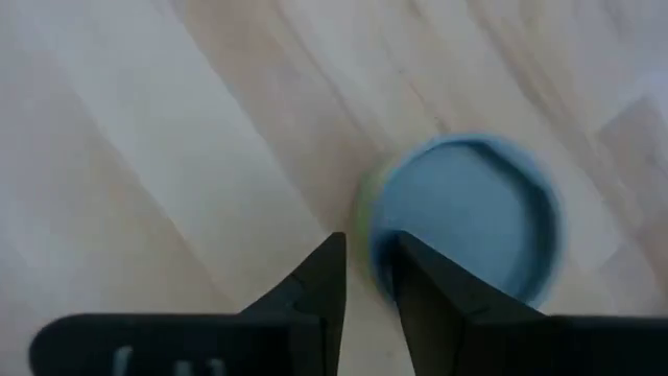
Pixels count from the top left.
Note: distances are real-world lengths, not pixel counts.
Question: Find the distance between the spot at (x=462, y=166) and the spot at (x=514, y=179). No need to be exact.
Answer: 19 millimetres

Question: Depth estimate for the spot at (x=462, y=166), please. No need to be exact.
Answer: 113 millimetres

Question: Does the spot at (x=543, y=161) lie farther from the camera than the spot at (x=514, y=179)? (Y/N)
Answer: Y

